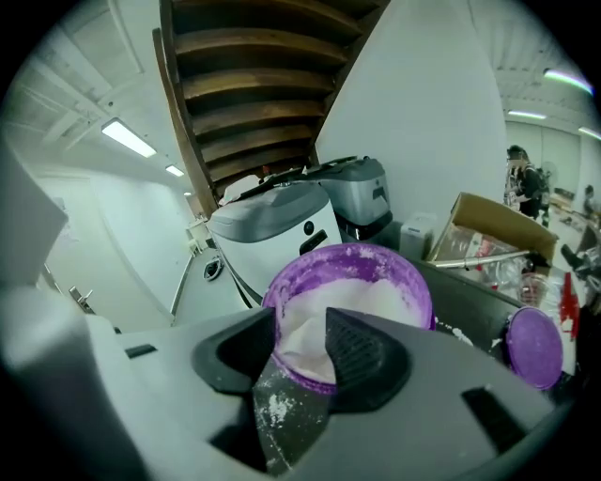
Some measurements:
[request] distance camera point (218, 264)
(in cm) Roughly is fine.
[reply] 234 centimeters.
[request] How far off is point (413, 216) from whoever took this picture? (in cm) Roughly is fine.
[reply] 81 centimeters.
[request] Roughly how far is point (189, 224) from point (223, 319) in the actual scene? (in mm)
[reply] 4890 millimeters.
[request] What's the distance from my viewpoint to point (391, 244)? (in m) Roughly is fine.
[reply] 1.04 meters.
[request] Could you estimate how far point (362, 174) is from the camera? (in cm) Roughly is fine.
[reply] 79 centimeters.
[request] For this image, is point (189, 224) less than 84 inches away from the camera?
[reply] No.
